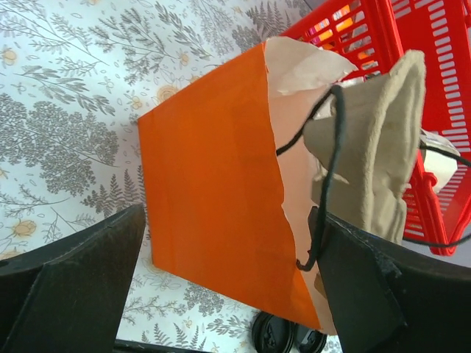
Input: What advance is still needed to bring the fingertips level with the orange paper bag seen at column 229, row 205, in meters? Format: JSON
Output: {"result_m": 0.058}
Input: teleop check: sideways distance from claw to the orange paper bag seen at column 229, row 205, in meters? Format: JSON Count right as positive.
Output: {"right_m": 0.001}
